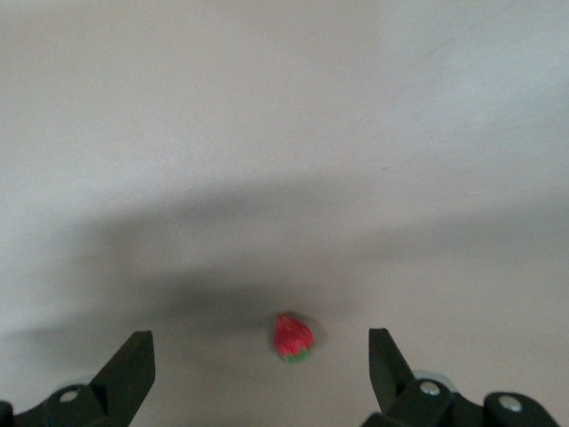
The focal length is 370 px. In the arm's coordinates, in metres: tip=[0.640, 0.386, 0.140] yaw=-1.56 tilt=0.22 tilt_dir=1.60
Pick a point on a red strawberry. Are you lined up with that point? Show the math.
Red strawberry: at (293, 336)
Where the gripper would land: (308, 254)
Error right in the picture ≈ -0.010 m
Error up in the picture ≈ -0.065 m
Picture right, in the arm's axes = (cos(yaw), sin(yaw)) = (cos(-1.56), sin(-1.56)) = (0.011, -1.000)
Picture up, in the arm's axes = (-sin(yaw), cos(yaw)) = (1.000, 0.011)
Move = error right * picture right + error up * picture up = -0.010 * (0.011, -1.000) + (-0.065) * (1.000, 0.011) = (-0.065, 0.009) m
Target = tip + move = (0.640, 0.386) + (-0.065, 0.009) = (0.575, 0.395) m
Distance to move = sqrt((-0.065)^2 + 0.009^2) = 0.066 m
Lined up (within 0.02 m)? 0.066 >= 0.02, so no
